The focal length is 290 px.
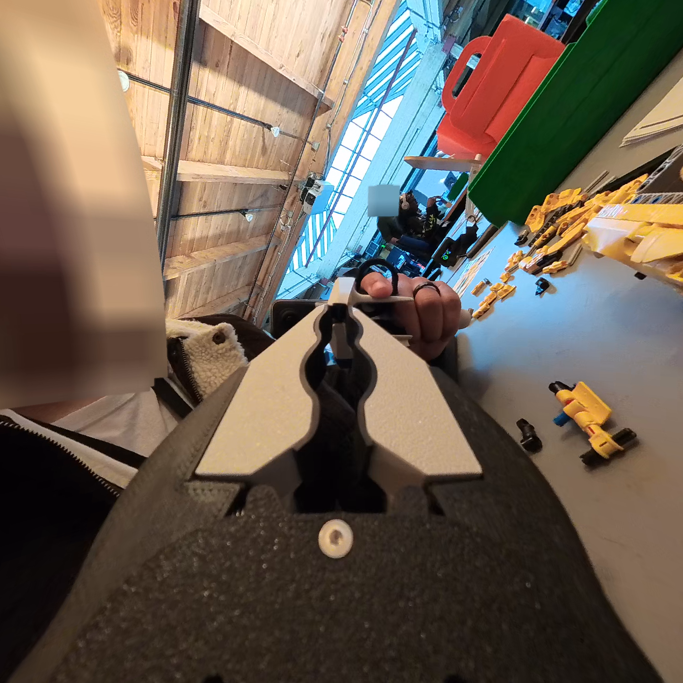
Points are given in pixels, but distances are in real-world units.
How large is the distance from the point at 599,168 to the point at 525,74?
0.71m

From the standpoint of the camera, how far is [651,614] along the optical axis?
89 millimetres

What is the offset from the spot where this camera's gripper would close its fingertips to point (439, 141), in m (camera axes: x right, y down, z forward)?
(0.347, -0.691, 0.861)

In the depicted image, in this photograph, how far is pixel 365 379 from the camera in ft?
0.34

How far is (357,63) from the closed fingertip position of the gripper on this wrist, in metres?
5.91

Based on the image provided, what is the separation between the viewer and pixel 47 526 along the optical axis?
18.9cm

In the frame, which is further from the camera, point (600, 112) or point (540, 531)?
point (600, 112)

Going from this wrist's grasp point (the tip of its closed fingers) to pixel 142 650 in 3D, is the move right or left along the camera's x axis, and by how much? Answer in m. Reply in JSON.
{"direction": "left", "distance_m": 0.026}

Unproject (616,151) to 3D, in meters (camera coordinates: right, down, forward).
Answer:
(0.304, -0.211, 0.317)

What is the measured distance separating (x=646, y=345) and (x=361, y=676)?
7.56 inches

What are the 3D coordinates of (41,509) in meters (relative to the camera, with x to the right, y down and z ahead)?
(-0.203, 0.113, 0.194)

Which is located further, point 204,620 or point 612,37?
point 612,37

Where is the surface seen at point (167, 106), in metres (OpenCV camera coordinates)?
(-1.619, -2.177, 2.659)

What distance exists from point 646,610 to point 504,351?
20.3 cm

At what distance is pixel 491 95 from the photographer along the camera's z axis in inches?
31.77

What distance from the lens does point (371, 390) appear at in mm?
86

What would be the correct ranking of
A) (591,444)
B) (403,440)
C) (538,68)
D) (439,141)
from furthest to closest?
1. (439,141)
2. (538,68)
3. (591,444)
4. (403,440)

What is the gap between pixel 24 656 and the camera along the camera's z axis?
5.75 inches

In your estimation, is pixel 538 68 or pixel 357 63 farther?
pixel 357 63

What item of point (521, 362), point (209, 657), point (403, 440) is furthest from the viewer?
point (521, 362)

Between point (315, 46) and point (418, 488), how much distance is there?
5.59 meters

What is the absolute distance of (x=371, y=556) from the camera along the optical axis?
0.05 m

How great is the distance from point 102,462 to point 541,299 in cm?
40.7

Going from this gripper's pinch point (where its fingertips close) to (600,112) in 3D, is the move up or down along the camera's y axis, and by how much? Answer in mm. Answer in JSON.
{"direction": "up", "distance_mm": 281}

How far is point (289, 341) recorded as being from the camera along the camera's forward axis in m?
0.11

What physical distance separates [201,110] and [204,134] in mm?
237

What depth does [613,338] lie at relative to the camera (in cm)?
16.7
